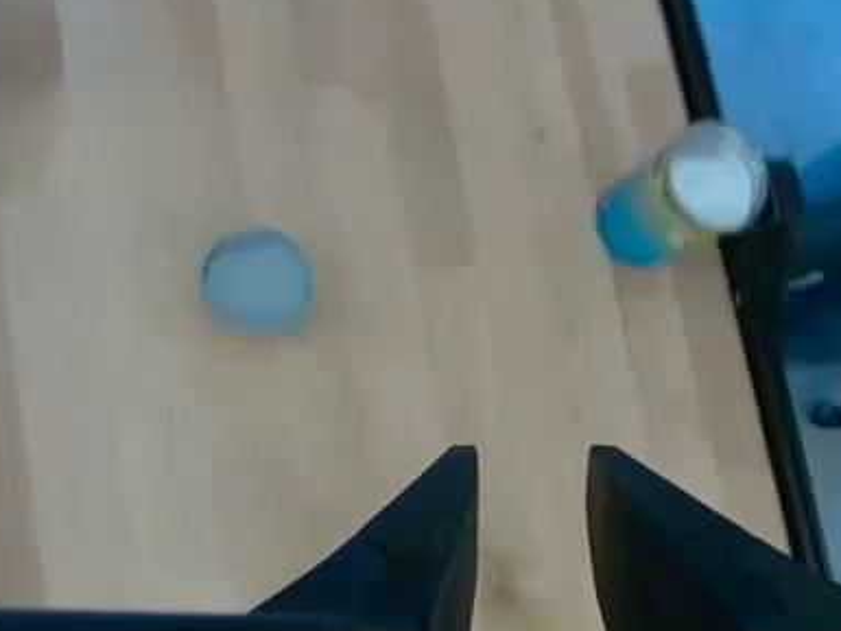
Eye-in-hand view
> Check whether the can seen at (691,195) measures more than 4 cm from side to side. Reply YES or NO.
YES
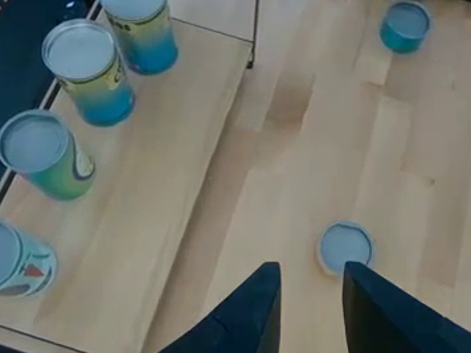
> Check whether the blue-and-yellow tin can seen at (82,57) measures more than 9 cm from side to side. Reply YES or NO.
NO
